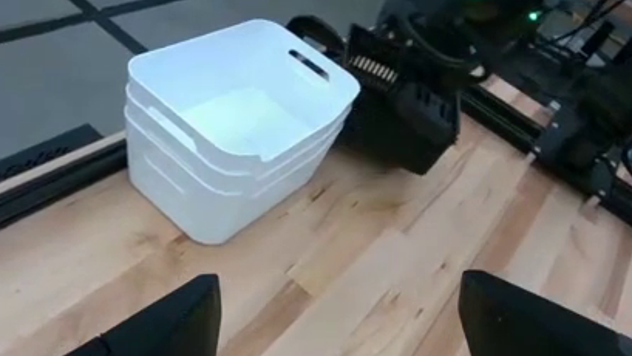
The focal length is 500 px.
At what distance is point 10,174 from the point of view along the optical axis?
1.427 ft

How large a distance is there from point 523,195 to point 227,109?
0.426 meters

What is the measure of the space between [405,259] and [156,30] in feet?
6.749

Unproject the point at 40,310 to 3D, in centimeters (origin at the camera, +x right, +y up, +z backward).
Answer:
(-20.9, -10.0, -36.3)

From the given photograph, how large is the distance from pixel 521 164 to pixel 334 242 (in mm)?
382

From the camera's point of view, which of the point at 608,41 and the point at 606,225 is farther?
the point at 608,41

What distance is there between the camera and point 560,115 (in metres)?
0.813

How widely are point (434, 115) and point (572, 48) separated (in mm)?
2966

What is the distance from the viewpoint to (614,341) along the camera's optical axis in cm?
7.2

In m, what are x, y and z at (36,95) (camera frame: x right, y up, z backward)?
(-0.990, 0.292, -1.736)

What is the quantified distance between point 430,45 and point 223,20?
2.208 m

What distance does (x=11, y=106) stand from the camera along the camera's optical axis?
1662mm

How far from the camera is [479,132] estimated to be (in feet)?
2.570

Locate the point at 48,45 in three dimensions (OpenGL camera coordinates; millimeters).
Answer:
(-1051, 518, -1939)

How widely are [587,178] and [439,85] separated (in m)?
0.387

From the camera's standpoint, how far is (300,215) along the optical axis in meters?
0.527

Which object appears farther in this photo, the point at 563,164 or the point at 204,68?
the point at 563,164

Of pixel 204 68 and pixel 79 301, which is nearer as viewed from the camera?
pixel 79 301

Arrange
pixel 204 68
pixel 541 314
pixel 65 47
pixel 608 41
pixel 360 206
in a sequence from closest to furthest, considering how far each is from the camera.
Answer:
pixel 541 314 → pixel 204 68 → pixel 360 206 → pixel 65 47 → pixel 608 41

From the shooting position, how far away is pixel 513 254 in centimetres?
60.3

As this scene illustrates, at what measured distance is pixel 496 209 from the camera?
65.6 cm

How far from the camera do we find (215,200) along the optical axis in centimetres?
41.4

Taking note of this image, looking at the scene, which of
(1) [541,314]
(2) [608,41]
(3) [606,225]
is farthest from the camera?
(2) [608,41]
